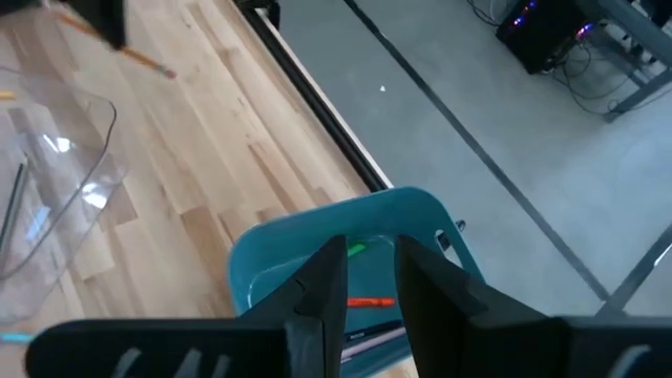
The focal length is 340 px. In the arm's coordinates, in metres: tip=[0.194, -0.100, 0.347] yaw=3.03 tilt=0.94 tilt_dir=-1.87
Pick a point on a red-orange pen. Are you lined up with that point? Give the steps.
Red-orange pen: pixel (355, 302)
Where the gripper would land if lowered vertically: (277, 359)
Offset right in the picture ≈ 0.099 m
Offset up in the picture ≈ 0.075 m
Picture right, in the arm's axes = (cos(yaw), sin(yaw)) = (cos(3.03), sin(3.03)) = (-0.994, 0.111)
Picture up, in the arm's axes = (-sin(yaw), cos(yaw)) = (-0.111, -0.994)
Move = offset right × picture right + offset up × picture up = 0.099 × (-0.994, 0.111) + 0.075 × (-0.111, -0.994) = (-0.107, -0.064) m
New position = tip + move = (0.194, -0.100) + (-0.107, -0.064) = (0.087, -0.164) m
Distance to move = √((-0.107)² + (-0.064)²) = 0.125 m
Lined up (within 0.02 m)? 0.125 ≥ 0.02, so no
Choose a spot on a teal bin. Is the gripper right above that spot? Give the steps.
Teal bin: pixel (395, 211)
Where the gripper would land if lowered vertically: (277, 359)
Offset right in the picture ≈ 0.136 m
Offset up in the picture ≈ 0.183 m
Picture right, in the arm's axes = (cos(yaw), sin(yaw)) = (cos(3.03), sin(3.03)) = (-0.994, 0.111)
Picture up, in the arm's axes = (-sin(yaw), cos(yaw)) = (-0.111, -0.994)
Move = offset right × picture right + offset up × picture up = 0.136 × (-0.994, 0.111) + 0.183 × (-0.111, -0.994) = (-0.155, -0.167) m
New position = tip + move = (0.194, -0.100) + (-0.155, -0.167) = (0.039, -0.267) m
Distance to move = √((-0.155)² + (-0.167)²) = 0.228 m
Lined up (within 0.02 m)? 0.228 ≥ 0.02, so no
